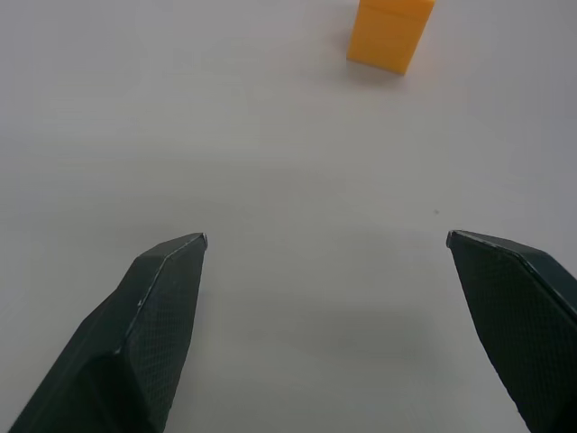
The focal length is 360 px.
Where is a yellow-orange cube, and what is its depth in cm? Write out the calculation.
Pixel: (391, 32)
Opposite edges: (355, 20), (420, 38)
Span in pixels = sqrt((420 - 355)**2 + (38 - 20)**2) = 67 px
True span ~ 2.9 cm
Depth = focal length * true span / span in pixels = 360 * 2.9 / 67 = 15.6 cm
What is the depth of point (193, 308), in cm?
8.5
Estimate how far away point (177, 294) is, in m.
0.076
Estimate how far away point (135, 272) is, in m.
0.069
